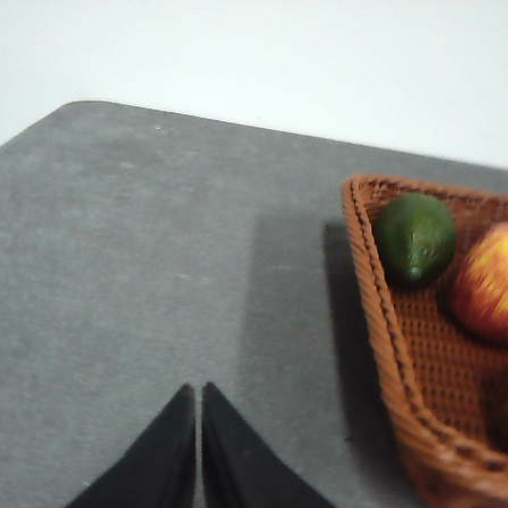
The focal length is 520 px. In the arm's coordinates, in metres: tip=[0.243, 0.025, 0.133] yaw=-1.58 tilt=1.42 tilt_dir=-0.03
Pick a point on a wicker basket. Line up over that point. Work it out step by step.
Wicker basket: at (437, 371)
Going straight down, the gripper lands: below the picture
Offset right in the picture ≈ 0.156 m
Offset up in the picture ≈ 0.147 m
Picture right, in the arm's axes = (cos(yaw), sin(yaw)) = (cos(-1.58), sin(-1.58)) = (-0.009, -1.000)
Picture up, in the arm's axes = (-sin(yaw), cos(yaw)) = (1.000, -0.009)
Move = offset right × picture right + offset up × picture up = 0.156 × (-0.009, -1.000) + 0.147 × (1.000, -0.009) = (0.146, -0.157) m
New position = tip + move = (0.243, 0.025) + (0.146, -0.157) = (0.389, -0.132) m
Distance to move = √(0.146² + (-0.157)²) = 0.214 m
Already lined up (within 0.02 m)? 0.214 ≥ 0.02, so no
